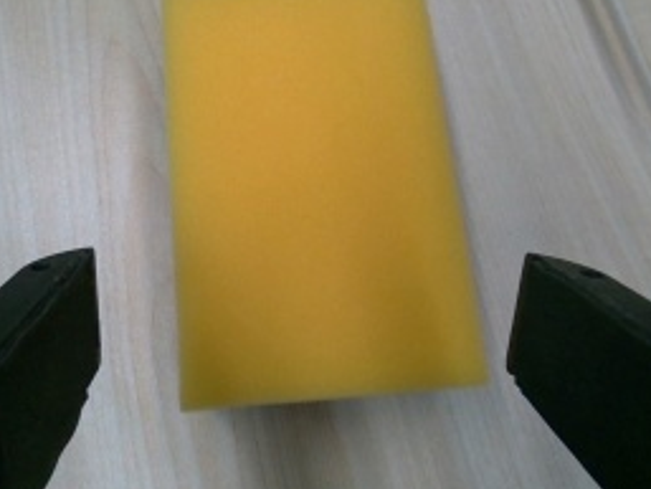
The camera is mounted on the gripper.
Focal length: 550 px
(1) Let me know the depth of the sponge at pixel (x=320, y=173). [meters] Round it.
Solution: roughly 0.13 m
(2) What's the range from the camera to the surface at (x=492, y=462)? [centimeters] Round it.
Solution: roughly 16 cm
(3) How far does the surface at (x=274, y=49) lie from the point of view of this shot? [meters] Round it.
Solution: roughly 0.14 m
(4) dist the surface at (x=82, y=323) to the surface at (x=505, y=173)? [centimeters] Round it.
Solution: roughly 13 cm
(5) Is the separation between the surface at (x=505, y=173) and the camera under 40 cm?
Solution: yes
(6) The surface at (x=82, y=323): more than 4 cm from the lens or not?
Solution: yes
